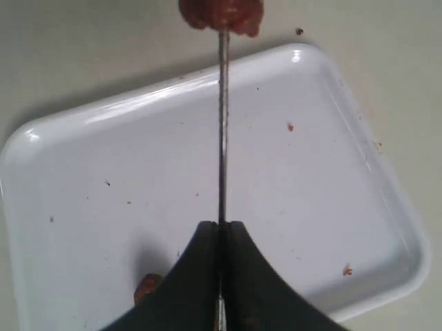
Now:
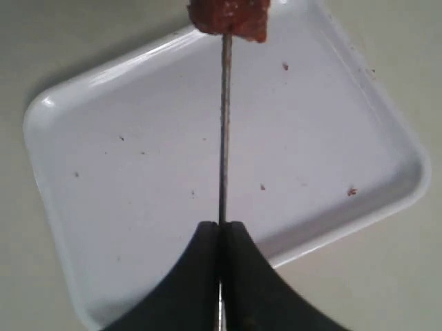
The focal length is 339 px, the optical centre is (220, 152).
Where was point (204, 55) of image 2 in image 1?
[206, 104]
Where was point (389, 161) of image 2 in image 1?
[389, 242]
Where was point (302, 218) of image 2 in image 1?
hidden
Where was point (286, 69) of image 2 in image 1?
[290, 130]
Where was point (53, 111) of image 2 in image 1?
[35, 145]
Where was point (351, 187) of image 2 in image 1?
[347, 267]
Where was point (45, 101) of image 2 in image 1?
[28, 133]
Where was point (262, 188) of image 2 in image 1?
hidden
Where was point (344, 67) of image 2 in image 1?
[349, 135]
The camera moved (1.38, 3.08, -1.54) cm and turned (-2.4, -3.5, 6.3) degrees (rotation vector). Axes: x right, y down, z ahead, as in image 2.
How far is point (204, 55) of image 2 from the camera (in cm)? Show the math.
In image 1: (206, 104)
Lens distortion: small
With the camera's turn undone = (206, 104) rotated by (2.4, 3.5, -6.3) degrees = (221, 90)
Parallax in y = 90 - 55 = 35 px
Pixels from centre = 90 - 152 = -62 px
Depth = (focal length × move down - pixels from centre × move ahead) / parallax = (339 × 3.08 - (-62) × (-1.54)) / 35 = (1044.12 - 95.48) / 35 = 948.64 / 35 = 27.1 cm
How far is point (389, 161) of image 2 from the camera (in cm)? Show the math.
In image 1: (389, 242)
Lens distortion: small
With the camera's turn undone = (389, 242) rotated by (2.4, 3.5, -6.3) degrees = (422, 209)
Parallax in y = 209 - 161 = 48 px
Pixels from centre = 209 - 152 = 57 px
Depth = (focal length × move down - pixels from centre × move ahead) / parallax = (339 × 3.08 - 57 × (-1.54)) / 48 = (1044.12 - (-87.78)) / 48 = 1131.9 / 48 = 23.6 cm
